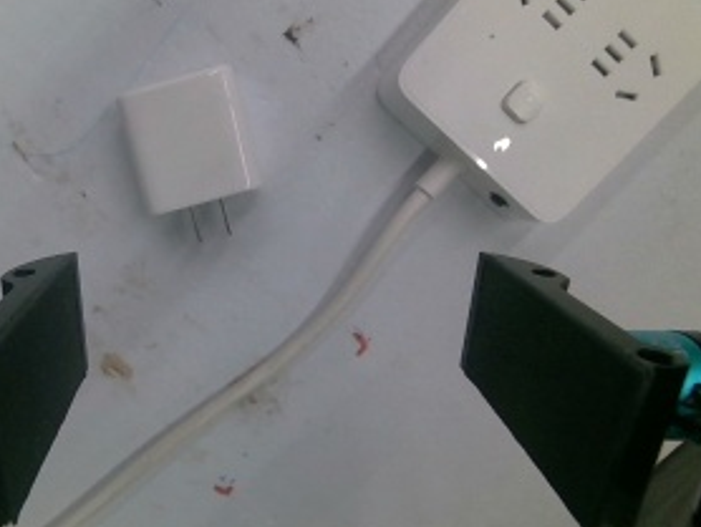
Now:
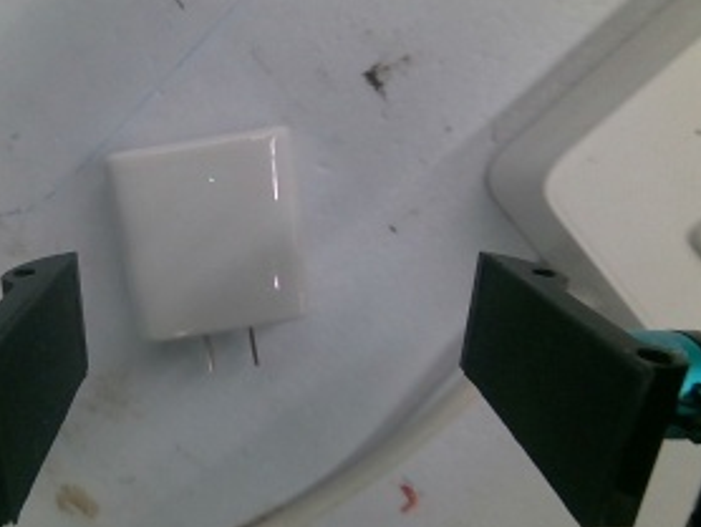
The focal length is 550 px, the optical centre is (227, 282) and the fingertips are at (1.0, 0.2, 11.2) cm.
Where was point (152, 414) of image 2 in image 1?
[164, 291]
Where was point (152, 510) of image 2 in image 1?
[171, 369]
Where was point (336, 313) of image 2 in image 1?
[287, 203]
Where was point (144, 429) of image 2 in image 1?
[160, 304]
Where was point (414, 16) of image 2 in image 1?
out of view
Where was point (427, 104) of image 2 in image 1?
[329, 49]
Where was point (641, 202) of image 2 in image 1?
[465, 87]
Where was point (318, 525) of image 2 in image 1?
[295, 371]
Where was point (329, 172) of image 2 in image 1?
[268, 103]
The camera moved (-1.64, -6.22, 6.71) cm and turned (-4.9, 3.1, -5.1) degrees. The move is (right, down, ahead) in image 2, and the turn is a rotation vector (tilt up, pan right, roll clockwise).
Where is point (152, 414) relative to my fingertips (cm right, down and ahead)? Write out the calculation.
Same point in image 1: (164, 291)
Lens distortion: small
Without the rotation = (164, 291) rotated by (4.9, -3.1, 5.1) degrees = (135, 237)
Disparity in y = 237 - 414 = -177 px
Pixels from centre = 237 - 282 = -45 px
Depth = (focal length * move down - pixels from centre * move ahead) / disparity = (550 * (-6.22) - (-45) * 6.71) / (-177) = (-3421 - (-301.95)) / (-177) = -3119.05 / (-177) = 17.6 cm
Right of the camera = (x - centre x) * depth / focal length = (152 - 227) * 17.6 / 550 = -2.4 cm
Down from the camera = (y - centre y) * depth / focal length = (414 - 282) * 17.6 / 550 = 4.2 cm
Offset = (right, down, depth) - fingertips = (-2.4, 4.2, 17.6) - (1.0, 0.2, 11.2) = (-3.4, 4.0, 6.4) cm
Is that point where the fingertips would close? no
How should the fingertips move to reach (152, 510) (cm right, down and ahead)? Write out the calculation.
Same point in image 1: (171, 369)
Lens distortion: small
Without the rotation = (171, 369) rotated by (4.9, -3.1, 5.1) degrees = (136, 315)
Disparity in y = 315 - 510 = -195 px
Pixels from centre = 315 - 282 = 33 px
Depth = (focal length * move down - pixels from centre * move ahead) / disparity = (550 * (-6.22) - 33 * 6.71) / (-195) = (-3421 - 221.43) / (-195) = -3642.43 / (-195) = 18.7 cm
Right of the camera = (x - centre x) * depth / focal length = (152 - 227) * 18.7 / 550 = -2.5 cm
Down from the camera = (y - centre y) * depth / focal length = (510 - 282) * 18.7 / 550 = 7.8 cm
Offset = (right, down, depth) - fingertips = (-2.5, 7.8, 18.7) - (1.0, 0.2, 11.2) = (-3.5, 7.6, 7.5) cm
Is that point where the fingertips would close? no
